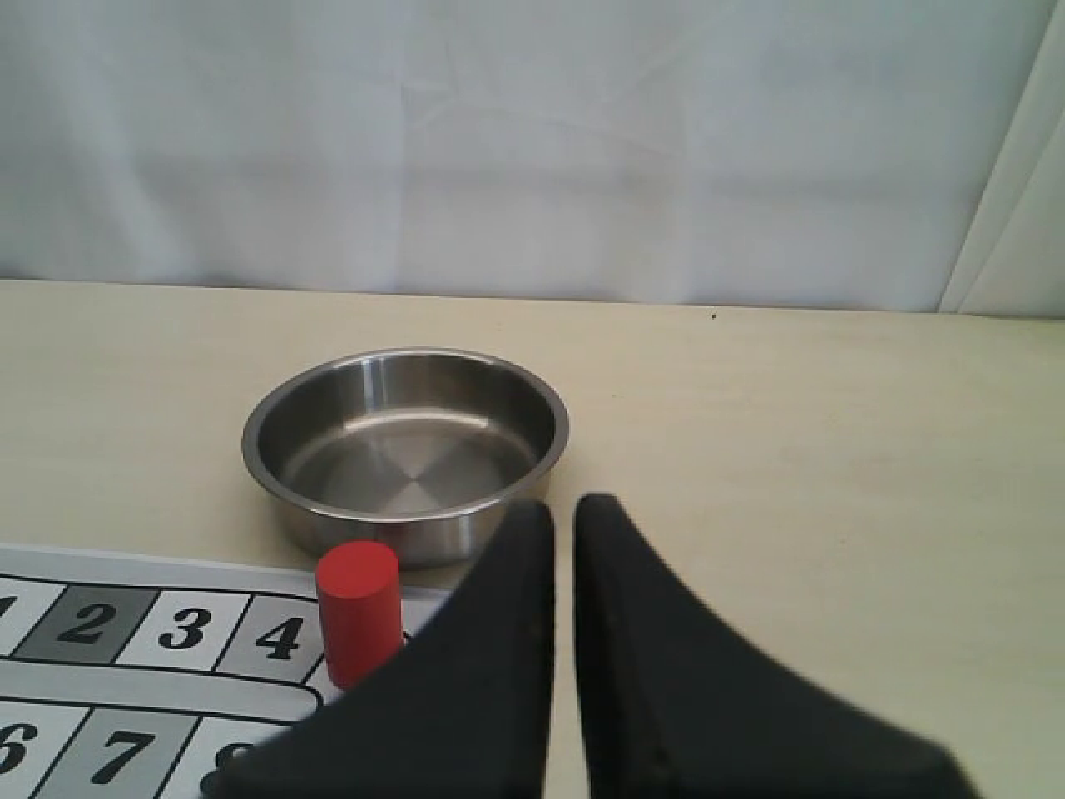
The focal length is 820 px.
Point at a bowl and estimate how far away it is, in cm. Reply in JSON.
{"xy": [406, 446], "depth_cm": 51.2}
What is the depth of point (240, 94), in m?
0.645
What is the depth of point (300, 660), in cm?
36.7
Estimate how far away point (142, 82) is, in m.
0.642
